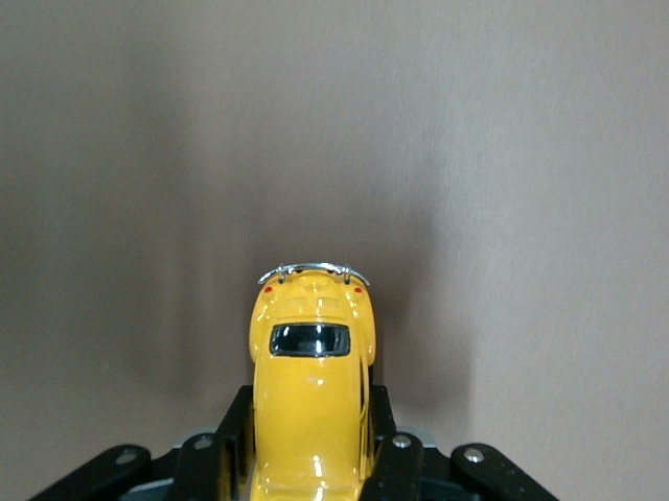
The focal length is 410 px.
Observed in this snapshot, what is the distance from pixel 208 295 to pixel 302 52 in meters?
0.104

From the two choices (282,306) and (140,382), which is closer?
(282,306)

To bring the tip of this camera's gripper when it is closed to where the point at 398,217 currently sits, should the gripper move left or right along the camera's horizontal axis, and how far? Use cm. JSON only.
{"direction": "right", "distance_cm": 3.4}

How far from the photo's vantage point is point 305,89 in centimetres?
15.6

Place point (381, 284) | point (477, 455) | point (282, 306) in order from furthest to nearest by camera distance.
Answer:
point (381, 284) → point (282, 306) → point (477, 455)

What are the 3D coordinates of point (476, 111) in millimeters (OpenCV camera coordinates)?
(52, -54, 151)

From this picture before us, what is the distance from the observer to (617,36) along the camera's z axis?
14.3cm

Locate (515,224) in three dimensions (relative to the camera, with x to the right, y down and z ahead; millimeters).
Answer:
(67, -11, 153)

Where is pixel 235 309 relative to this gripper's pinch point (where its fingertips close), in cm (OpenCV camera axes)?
(-3.2, -4.0, 0.2)

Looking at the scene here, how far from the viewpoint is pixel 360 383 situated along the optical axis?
0.132 metres

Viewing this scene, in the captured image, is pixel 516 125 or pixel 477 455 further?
pixel 516 125

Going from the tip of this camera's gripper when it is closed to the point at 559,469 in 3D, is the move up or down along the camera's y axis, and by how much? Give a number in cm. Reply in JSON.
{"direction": "down", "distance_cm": 2.0}

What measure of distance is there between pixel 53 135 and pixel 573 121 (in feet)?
0.678

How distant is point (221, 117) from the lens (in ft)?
0.528

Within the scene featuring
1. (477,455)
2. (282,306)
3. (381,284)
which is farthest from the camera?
(381,284)

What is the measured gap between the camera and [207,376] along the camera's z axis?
0.168 m

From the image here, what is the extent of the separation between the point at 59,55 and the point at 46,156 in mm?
41

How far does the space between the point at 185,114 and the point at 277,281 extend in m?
0.079

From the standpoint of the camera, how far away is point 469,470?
4.00 inches

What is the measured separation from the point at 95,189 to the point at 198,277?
0.057m

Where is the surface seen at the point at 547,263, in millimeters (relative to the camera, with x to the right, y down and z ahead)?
(79, 3, 153)

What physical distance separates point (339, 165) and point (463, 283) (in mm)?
66

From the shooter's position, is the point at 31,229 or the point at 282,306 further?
the point at 31,229

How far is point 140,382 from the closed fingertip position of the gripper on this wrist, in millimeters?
75

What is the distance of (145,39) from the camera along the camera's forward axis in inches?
6.37

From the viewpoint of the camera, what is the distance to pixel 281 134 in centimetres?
15.9

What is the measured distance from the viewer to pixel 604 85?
14.5cm
